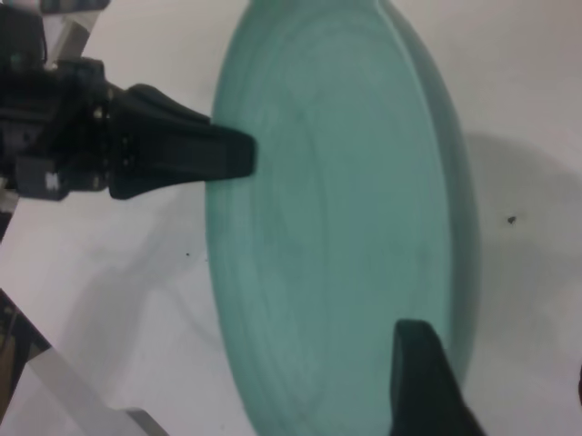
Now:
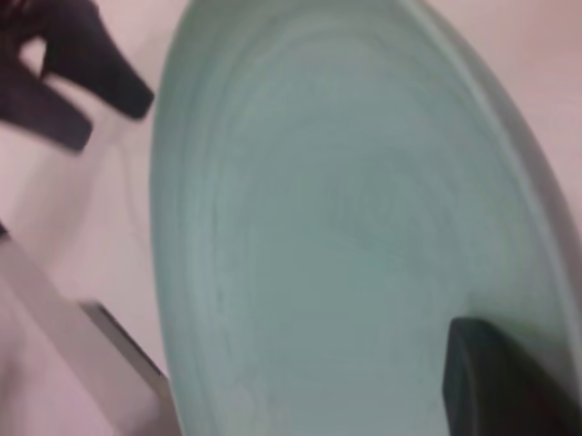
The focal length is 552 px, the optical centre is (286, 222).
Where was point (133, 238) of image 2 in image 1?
[166, 339]
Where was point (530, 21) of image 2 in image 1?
[512, 89]
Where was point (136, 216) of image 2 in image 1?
[168, 317]
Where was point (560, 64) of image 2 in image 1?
[547, 125]
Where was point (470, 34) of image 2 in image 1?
[458, 109]
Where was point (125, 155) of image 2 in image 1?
[153, 259]
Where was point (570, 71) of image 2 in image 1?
[558, 130]
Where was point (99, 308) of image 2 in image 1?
[140, 413]
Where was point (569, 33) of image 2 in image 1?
[551, 95]
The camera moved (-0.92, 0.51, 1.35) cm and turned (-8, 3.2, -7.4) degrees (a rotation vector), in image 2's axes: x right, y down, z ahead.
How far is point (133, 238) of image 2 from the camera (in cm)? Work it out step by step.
Same point in image 1: (166, 339)
Lens distortion: small
With the camera's turn undone = (166, 339) rotated by (8, -3.2, 7.4) degrees = (127, 243)
Disparity in x = 127 - 133 = -6 px, too small to triangulate
Estimated depth ≈ 46.7 cm
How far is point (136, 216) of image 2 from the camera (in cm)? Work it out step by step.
Same point in image 1: (168, 317)
Lens distortion: small
With the camera's turn undone = (168, 317) rotated by (8, -3.2, 7.4) degrees = (131, 222)
Disparity in y = 222 - 216 = 6 px, too small to triangulate
Estimated depth ≈ 47.2 cm
